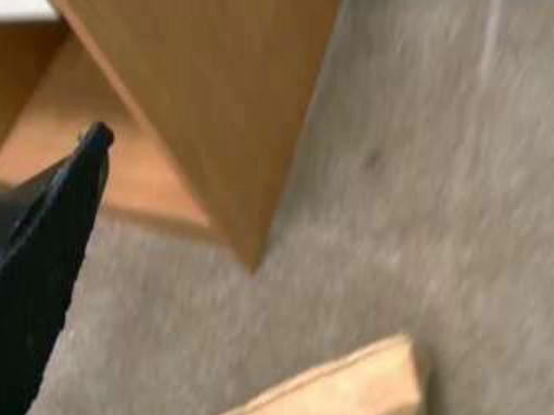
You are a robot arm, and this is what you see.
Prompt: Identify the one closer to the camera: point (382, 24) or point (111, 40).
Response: point (111, 40)

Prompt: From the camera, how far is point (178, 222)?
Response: approximately 53 cm

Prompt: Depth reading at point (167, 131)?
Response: approximately 41 cm

